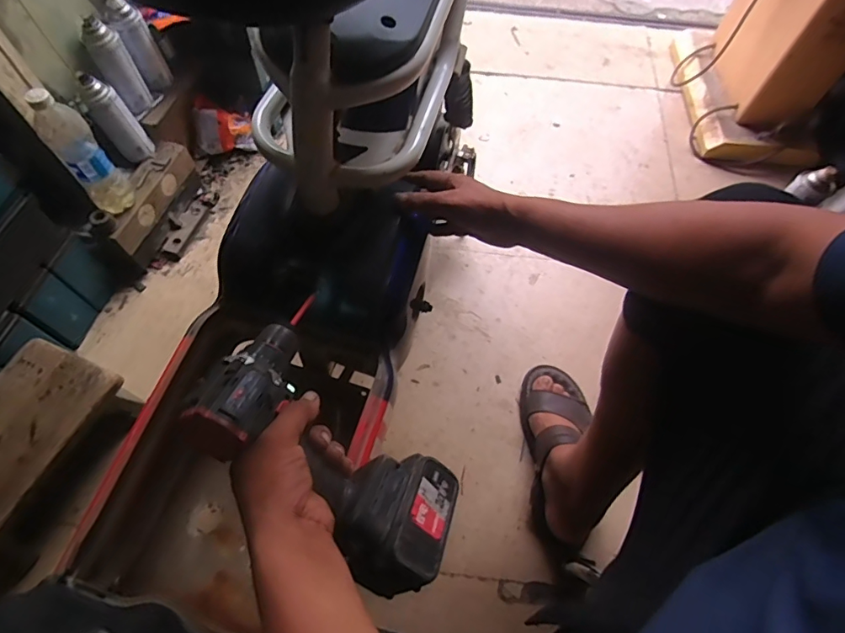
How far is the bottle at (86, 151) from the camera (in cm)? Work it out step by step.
Edges: (30, 89), (128, 209)
Physical span ≈ 25.5 cm
Apparent span = √((128 − 30)² + (209 − 89)²) = 155 px
Focal length ≈ 480 px
Distance from the camera = focal length × physical span ÷ apparent span = 480 × 25.5 ÷ 155 = 79.0 cm
